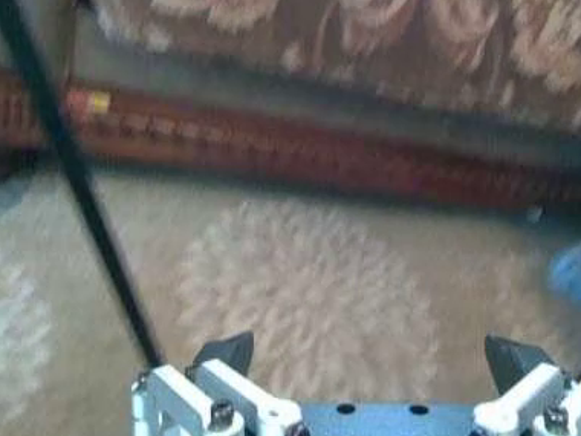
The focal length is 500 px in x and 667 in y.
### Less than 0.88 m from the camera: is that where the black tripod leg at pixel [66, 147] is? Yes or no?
yes

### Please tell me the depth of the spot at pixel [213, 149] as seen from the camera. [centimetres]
About 86.7 cm.

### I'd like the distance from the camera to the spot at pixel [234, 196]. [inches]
Roughly 38.8 in from the viewpoint.

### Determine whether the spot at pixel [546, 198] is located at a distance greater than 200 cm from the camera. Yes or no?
no

